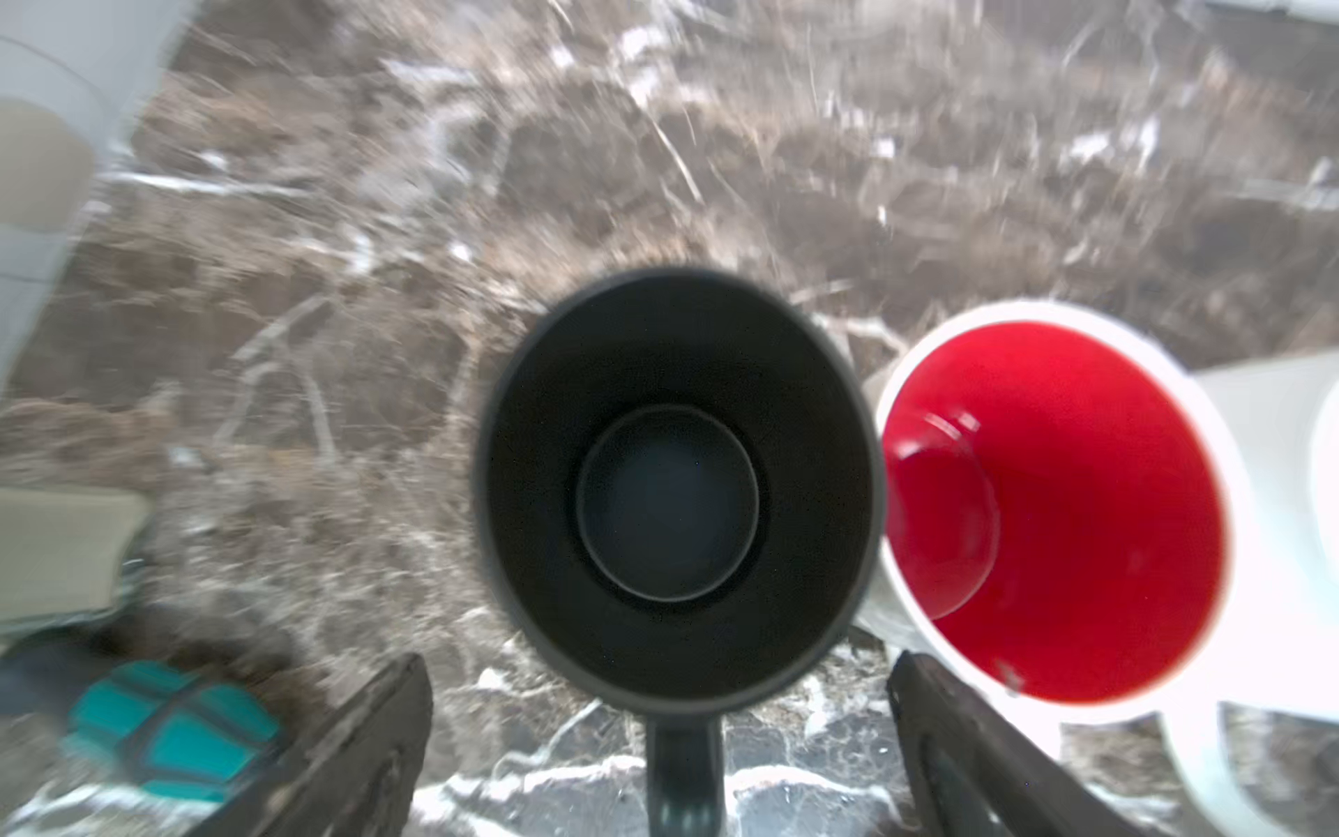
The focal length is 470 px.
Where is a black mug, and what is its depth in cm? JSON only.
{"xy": [681, 492], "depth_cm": 16.7}
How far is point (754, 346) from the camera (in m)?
0.11
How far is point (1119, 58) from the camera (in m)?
0.23
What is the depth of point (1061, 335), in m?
0.11
